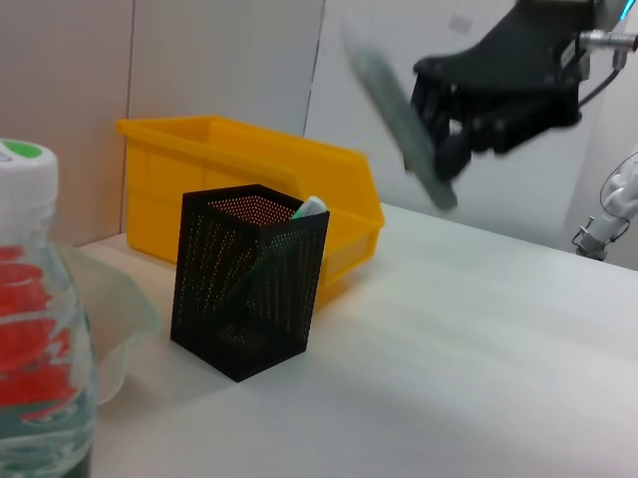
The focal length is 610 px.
(1) Quick one: is the pen holder under 0.05 m wide? True or false?
Solution: false
(2) I need the length of the pen holder. Use a full sentence.
Solution: Taking its longest dimension, the pen holder measures about 0.143 m.
(3) What's the camera's distance to the pen holder? Use a full sentence.
Solution: The depth of the pen holder is 0.373 m.
